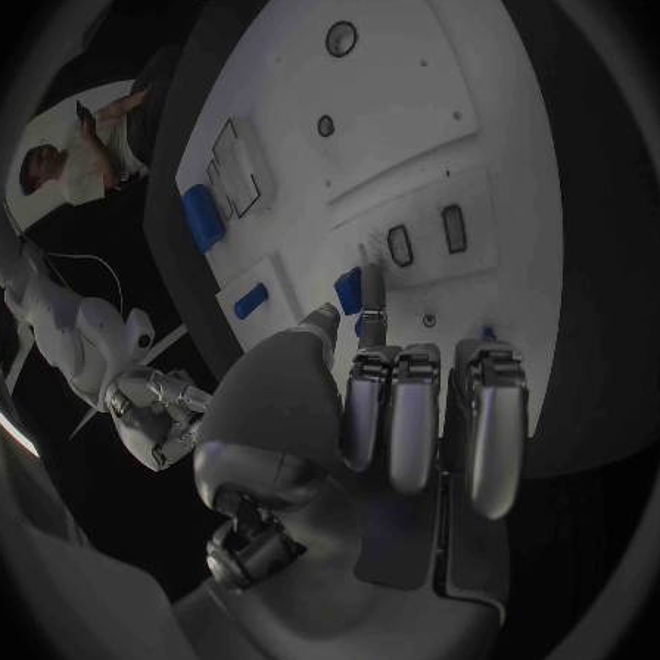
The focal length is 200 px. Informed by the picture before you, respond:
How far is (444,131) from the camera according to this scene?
0.079 meters

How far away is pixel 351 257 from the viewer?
0.491 ft

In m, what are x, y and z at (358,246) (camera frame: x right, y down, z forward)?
(0.021, -0.049, 0.143)

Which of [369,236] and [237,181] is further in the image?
[237,181]

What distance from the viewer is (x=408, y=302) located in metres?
0.153

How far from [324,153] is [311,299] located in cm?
11.3

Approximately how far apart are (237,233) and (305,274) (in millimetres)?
99

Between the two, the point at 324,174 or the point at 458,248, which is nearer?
the point at 458,248

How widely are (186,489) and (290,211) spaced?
171.0 centimetres

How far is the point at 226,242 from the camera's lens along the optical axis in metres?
0.229

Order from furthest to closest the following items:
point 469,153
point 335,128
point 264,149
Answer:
point 264,149, point 335,128, point 469,153

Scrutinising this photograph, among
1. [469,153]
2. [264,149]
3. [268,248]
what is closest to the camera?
[469,153]

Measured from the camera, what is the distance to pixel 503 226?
9.0 cm

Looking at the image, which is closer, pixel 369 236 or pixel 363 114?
pixel 363 114

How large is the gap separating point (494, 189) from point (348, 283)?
0.109 metres

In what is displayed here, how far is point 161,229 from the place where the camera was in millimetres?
339

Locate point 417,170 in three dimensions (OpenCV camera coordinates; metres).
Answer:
(0.055, -0.081, 0.104)

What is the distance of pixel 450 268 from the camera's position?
0.381 ft

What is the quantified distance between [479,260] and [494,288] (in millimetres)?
24

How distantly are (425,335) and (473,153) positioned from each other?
11.6cm

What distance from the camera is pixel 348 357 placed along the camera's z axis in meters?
0.217

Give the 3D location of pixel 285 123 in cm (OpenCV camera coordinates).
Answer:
(-3.7, -13.3, 12.7)

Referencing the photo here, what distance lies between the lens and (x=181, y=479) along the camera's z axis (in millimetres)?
1073
